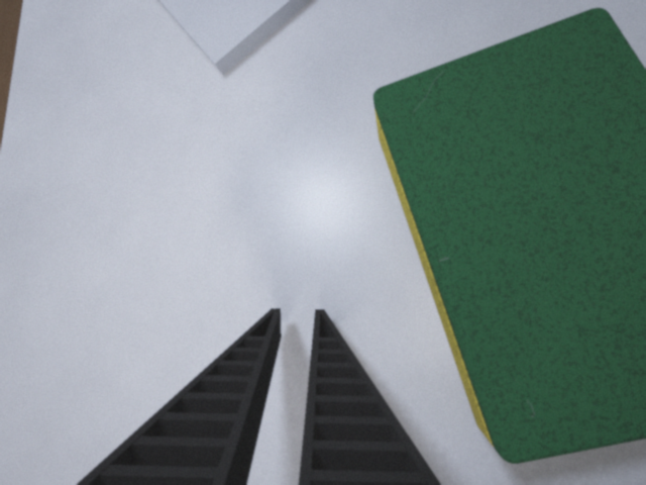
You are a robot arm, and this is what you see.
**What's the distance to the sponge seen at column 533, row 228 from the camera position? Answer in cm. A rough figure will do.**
Maybe 9 cm.

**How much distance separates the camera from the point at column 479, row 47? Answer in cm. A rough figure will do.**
14 cm or so.

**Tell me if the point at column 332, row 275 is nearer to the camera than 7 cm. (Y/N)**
N

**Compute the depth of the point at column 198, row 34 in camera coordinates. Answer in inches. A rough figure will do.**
Looks like 6 in.

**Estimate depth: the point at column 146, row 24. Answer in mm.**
About 183 mm.

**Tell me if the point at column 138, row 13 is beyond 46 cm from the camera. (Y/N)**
N

